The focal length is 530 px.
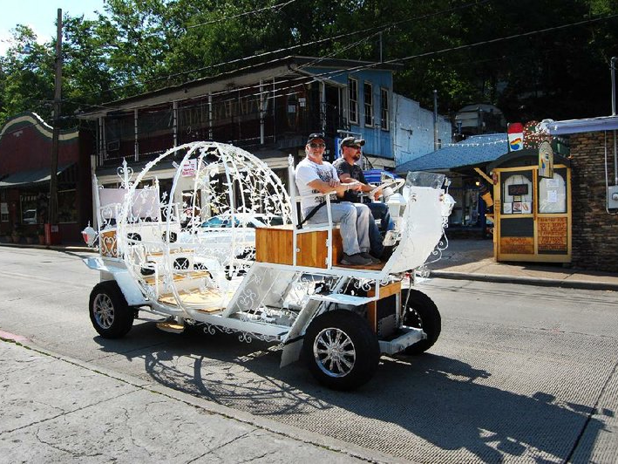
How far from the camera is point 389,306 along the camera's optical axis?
5.50 metres

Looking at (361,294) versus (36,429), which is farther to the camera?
(361,294)

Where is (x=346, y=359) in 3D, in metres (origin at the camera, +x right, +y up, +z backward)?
(0.35, -1.18, -4.88)

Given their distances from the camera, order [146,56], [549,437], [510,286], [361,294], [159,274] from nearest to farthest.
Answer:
[549,437] → [361,294] → [159,274] → [510,286] → [146,56]

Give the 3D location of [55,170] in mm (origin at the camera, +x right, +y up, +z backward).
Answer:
(-11765, 2849, -24521)

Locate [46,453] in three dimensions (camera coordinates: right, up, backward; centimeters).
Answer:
(-184, -155, -370)

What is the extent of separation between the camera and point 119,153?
27.8 metres

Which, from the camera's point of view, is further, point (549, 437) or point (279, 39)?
point (279, 39)

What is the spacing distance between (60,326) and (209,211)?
275 cm

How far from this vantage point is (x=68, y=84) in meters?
36.9

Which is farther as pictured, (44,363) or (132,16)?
(132,16)

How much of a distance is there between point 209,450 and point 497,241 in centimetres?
1196

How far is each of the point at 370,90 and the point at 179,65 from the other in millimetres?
15773

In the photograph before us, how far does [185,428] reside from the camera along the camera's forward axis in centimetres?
407

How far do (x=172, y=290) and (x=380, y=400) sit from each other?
289 centimetres

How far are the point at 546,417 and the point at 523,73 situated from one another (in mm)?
34044

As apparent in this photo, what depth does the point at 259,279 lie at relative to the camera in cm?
574

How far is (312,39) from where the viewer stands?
3072 centimetres

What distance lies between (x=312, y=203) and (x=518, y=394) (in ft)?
8.63

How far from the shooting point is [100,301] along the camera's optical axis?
7.02 metres

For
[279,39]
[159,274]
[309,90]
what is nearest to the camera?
[159,274]

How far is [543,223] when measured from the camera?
13294 mm

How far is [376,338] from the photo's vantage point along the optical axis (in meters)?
4.95
